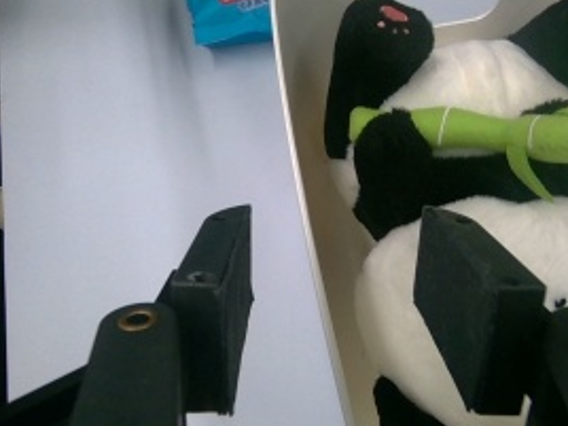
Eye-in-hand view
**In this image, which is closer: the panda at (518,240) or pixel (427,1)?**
the panda at (518,240)

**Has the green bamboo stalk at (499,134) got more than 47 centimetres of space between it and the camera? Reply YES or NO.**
NO

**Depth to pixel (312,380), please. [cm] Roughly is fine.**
approx. 28 centimetres

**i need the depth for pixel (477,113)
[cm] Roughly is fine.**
approx. 20 centimetres

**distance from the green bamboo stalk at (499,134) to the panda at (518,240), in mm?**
approx. 47 millimetres

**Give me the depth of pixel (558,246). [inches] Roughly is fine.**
approx. 7 inches

